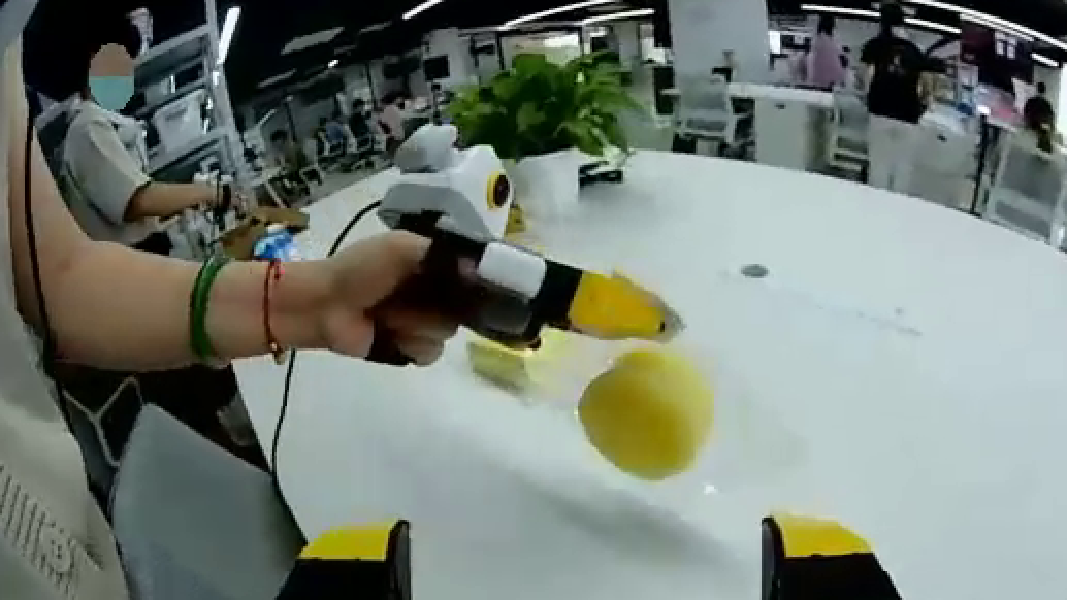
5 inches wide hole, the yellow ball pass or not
yes

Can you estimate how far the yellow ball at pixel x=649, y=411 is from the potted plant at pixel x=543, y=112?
25.3 inches

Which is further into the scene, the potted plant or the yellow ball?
the potted plant

